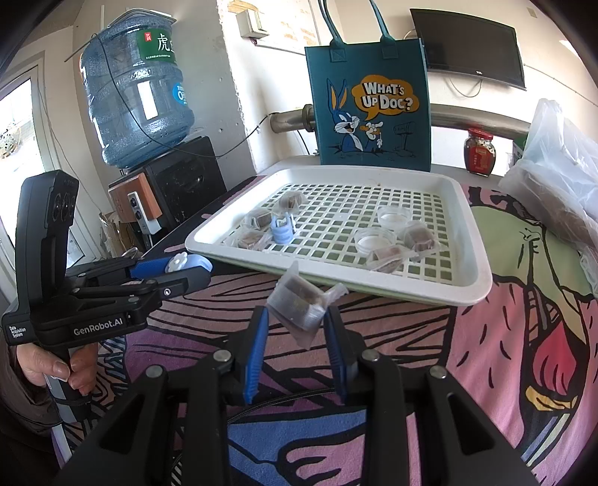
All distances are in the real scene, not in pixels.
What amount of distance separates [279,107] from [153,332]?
0.66m

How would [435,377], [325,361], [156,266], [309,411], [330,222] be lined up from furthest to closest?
[330,222], [156,266], [325,361], [309,411], [435,377]

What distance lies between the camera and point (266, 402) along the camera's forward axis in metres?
0.12

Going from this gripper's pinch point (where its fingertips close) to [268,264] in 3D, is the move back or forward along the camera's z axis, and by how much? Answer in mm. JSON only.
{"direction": "forward", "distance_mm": 55}

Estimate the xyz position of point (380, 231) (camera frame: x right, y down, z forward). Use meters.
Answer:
(0.086, -0.022, 0.222)

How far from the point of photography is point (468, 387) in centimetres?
9.9

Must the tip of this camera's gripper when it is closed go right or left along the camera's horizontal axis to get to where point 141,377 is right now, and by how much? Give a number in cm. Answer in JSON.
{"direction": "left", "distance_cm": 5.6}

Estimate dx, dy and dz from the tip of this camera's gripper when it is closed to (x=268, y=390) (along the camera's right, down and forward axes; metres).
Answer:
(-0.020, 0.056, 0.005)

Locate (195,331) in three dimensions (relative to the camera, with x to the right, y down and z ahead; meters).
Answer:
(-0.091, 0.071, 0.184)

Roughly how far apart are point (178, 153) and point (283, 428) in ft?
1.75

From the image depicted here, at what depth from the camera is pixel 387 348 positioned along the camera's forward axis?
5.59 inches

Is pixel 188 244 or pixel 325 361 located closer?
pixel 325 361

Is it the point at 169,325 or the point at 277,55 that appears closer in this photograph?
the point at 169,325

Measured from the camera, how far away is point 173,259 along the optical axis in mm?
178

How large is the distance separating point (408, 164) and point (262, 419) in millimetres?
477

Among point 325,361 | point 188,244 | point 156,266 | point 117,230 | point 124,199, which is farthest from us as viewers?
point 117,230

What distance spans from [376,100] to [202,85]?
1.424ft

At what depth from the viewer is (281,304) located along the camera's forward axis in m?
0.12

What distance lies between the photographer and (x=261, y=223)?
0.902 feet

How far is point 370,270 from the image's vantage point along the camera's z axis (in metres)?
0.16

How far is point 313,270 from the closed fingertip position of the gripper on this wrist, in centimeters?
4.7

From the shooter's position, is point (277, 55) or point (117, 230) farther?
point (117, 230)

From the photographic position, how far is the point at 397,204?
0.28 metres

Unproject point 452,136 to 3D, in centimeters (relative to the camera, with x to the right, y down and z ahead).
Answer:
(95.7, -71.4, 103.6)

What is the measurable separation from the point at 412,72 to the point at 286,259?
42.6cm

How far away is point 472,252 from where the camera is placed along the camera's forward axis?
15.1 centimetres

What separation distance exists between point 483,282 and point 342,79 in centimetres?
45.6
